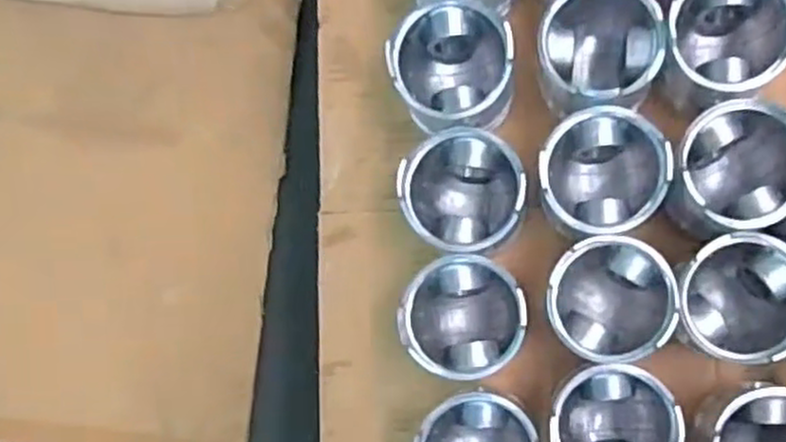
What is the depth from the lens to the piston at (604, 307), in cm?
47.1
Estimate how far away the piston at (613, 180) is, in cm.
47.2
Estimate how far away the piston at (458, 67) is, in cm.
48.5
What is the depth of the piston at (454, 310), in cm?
48.3
